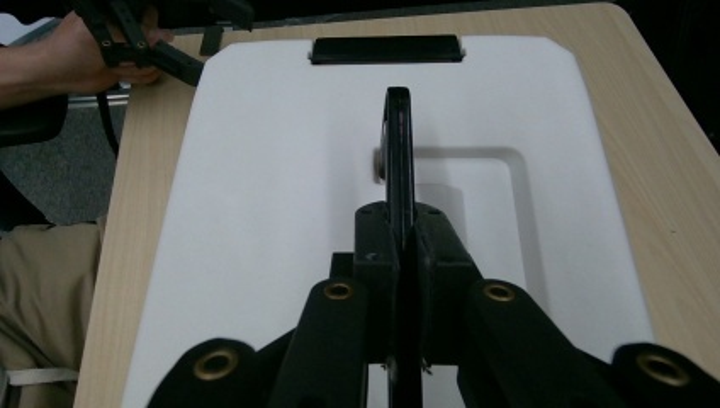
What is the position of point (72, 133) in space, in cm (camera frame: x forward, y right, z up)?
(115.2, -90.4, 22.2)

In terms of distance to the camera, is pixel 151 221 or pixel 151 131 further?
pixel 151 131

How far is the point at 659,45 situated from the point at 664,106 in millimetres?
922

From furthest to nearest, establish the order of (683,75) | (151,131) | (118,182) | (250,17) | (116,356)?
(683,75) > (151,131) > (118,182) > (250,17) > (116,356)

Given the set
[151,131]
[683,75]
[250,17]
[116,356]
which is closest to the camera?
[116,356]

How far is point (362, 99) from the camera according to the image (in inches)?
7.27

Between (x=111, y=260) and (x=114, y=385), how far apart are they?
0.102 metres

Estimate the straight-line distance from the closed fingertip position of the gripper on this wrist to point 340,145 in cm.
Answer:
7.4

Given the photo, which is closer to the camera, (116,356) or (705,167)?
(116,356)

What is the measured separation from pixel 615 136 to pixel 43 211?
1.343 m

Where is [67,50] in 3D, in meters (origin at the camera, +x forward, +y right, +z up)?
(0.322, -0.257, 0.135)

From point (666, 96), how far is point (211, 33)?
50.9 centimetres

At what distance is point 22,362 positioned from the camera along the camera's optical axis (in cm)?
35.4

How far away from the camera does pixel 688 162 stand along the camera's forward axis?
1.175 ft

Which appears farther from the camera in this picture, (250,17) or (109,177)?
(109,177)

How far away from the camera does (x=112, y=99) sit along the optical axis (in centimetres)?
119.6

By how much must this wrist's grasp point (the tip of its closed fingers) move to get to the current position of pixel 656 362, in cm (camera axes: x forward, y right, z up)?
(-5.8, 3.5, -1.7)

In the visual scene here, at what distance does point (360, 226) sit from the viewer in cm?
9.2

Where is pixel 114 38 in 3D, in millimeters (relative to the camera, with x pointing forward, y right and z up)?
(282, -189, 128)

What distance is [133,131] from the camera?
0.377m

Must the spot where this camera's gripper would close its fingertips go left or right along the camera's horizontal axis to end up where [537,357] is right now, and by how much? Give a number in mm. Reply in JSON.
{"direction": "right", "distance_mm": 17}

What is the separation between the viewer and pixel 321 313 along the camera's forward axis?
0.064m

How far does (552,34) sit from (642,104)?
126 mm

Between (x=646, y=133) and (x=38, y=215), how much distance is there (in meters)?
0.796

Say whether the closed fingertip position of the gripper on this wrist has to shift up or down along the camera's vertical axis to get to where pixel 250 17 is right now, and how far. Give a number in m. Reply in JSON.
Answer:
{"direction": "up", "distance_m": 0.173}

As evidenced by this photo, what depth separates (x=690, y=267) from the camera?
31.6cm

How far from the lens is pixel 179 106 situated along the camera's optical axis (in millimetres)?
390
